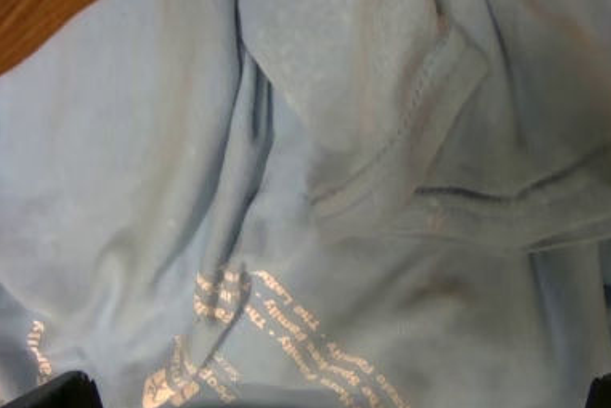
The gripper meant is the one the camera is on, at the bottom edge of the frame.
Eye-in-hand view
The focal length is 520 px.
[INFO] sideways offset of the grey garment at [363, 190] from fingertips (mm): 7 right
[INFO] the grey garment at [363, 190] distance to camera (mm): 182
